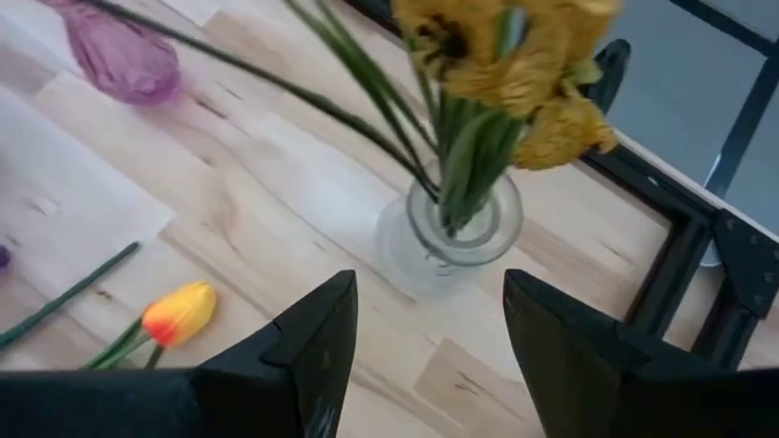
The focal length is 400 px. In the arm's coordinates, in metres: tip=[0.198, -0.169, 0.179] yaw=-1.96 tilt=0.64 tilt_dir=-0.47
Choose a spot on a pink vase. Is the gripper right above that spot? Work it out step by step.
Pink vase: at (125, 56)
Where the gripper would land: (393, 316)
Gap right in the picture ≈ -0.182 m
Gap up in the picture ≈ 0.163 m
Picture right, in the arm's axes = (cos(yaw), sin(yaw)) = (cos(-1.96), sin(-1.96)) = (-0.379, -0.925)
Picture up, in the arm's axes = (-sin(yaw), cos(yaw)) = (0.925, -0.379)
Move = gap right * picture right + gap up * picture up = -0.182 * (-0.379, -0.925) + 0.163 * (0.925, -0.379) = (0.220, 0.107) m
Target = tip + move = (0.198, -0.169) + (0.220, 0.107) = (0.418, -0.062) m
Distance to move = sqrt(0.220^2 + 0.107^2) = 0.245 m
Lined up (within 0.02 m)? 0.245 >= 0.02, so no
